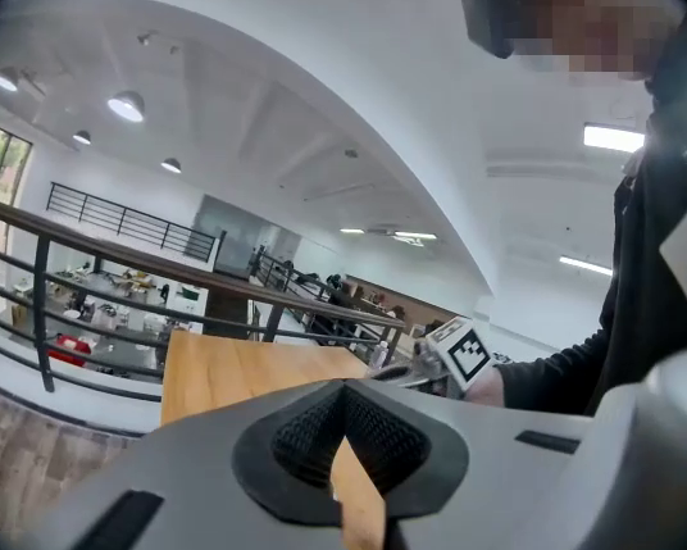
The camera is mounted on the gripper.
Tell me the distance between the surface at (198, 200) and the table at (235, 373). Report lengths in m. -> 5.58 metres
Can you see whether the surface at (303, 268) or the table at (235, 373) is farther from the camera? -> The surface at (303, 268)
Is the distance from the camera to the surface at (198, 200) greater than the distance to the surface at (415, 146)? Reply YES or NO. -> YES
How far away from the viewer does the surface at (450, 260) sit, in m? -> 4.15 metres
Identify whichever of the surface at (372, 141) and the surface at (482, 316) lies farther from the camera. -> The surface at (482, 316)
